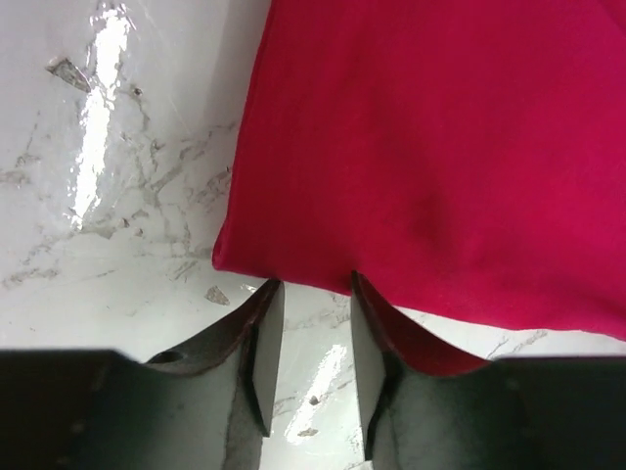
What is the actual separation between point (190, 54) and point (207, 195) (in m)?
0.04

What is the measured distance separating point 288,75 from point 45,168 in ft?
0.25

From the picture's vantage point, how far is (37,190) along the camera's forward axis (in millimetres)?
114

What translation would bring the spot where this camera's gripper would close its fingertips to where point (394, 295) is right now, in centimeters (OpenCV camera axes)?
(3.5, 0.7, 2.0)

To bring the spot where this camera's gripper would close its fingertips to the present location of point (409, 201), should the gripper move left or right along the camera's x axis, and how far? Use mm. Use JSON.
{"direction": "right", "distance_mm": 37}

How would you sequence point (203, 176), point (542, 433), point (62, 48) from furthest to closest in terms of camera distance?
point (203, 176)
point (62, 48)
point (542, 433)

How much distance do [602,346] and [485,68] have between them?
0.670 feet

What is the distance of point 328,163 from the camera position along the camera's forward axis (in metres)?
0.14

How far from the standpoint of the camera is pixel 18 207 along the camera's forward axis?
0.375 feet

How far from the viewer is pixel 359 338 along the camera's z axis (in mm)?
111

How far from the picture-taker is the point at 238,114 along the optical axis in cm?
11.8

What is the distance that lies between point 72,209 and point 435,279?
14.1cm

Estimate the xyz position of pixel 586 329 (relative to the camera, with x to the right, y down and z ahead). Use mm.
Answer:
(145, 50, 205)

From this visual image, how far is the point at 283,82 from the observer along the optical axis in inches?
4.67

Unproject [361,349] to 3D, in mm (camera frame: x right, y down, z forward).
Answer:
(12, 31, 104)

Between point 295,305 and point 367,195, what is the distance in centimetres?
5.4

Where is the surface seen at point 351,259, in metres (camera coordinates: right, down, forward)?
(0.013, 0.010, 0.156)

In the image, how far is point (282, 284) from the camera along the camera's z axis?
0.470 ft

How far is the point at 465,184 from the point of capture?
0.15m

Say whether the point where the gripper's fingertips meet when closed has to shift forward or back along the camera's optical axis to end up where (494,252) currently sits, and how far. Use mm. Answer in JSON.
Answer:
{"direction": "forward", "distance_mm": 19}

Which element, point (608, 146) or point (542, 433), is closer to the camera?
point (542, 433)

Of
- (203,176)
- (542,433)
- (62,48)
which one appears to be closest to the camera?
(542,433)

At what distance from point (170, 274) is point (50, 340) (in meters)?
0.05

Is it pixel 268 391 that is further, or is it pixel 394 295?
pixel 394 295

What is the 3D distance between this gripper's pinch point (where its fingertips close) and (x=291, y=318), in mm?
23

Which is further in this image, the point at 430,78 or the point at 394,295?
the point at 394,295

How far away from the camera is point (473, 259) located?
0.548ft
